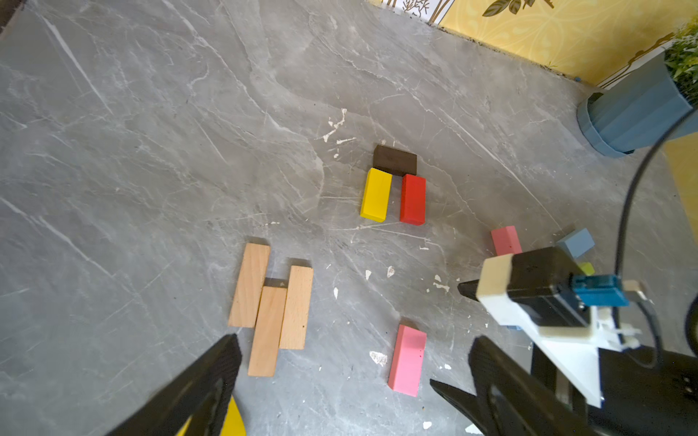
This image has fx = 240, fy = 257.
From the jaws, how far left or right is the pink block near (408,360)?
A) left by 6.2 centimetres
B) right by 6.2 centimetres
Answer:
B
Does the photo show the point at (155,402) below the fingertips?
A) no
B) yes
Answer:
B
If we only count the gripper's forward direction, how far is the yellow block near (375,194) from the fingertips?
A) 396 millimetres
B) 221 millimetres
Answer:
B
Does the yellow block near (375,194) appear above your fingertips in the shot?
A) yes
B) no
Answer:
A
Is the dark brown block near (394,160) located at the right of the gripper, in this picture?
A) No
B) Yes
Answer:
B
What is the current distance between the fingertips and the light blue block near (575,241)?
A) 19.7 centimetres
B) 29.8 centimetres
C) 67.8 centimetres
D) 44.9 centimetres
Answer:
D
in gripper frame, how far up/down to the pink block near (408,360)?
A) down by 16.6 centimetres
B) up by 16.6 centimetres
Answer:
A
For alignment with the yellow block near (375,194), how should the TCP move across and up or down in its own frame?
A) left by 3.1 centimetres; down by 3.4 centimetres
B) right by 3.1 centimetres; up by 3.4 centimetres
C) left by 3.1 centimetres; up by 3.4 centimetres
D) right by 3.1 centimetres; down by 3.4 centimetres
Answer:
D
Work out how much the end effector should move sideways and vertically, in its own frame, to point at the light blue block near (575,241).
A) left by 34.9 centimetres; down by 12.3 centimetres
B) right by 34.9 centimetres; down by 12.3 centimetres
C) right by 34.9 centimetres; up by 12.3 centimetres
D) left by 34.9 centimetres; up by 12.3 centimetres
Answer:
B
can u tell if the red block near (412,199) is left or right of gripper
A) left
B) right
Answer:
B
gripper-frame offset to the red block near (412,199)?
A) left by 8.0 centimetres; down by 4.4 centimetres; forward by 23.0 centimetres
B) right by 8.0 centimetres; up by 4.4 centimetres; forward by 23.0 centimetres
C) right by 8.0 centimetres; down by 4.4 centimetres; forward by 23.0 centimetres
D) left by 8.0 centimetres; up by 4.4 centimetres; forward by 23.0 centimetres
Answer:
C
